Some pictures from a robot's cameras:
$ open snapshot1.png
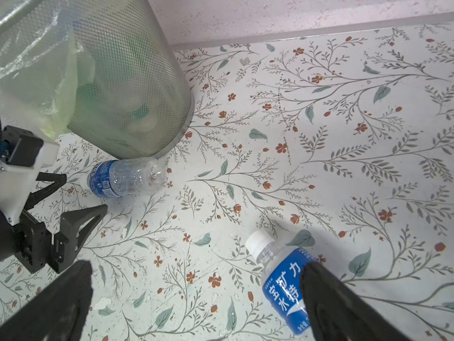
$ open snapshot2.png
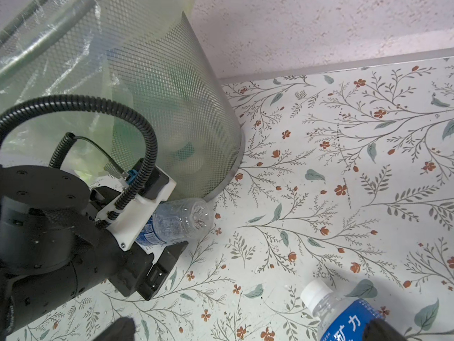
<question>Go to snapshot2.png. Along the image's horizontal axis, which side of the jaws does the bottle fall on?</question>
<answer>right</answer>
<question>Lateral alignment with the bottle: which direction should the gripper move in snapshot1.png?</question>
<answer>left</answer>
